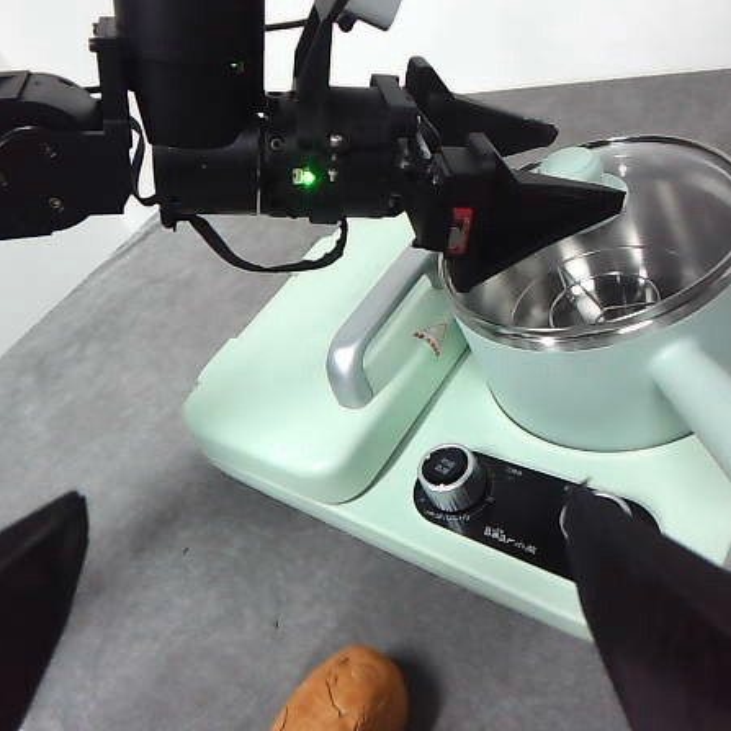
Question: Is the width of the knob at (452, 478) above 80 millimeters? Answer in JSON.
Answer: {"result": false}

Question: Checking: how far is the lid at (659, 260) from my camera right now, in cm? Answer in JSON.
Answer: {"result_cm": 40.7}

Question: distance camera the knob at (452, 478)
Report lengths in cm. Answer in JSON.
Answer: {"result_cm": 40.0}

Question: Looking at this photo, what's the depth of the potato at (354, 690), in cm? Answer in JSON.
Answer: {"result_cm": 37.1}

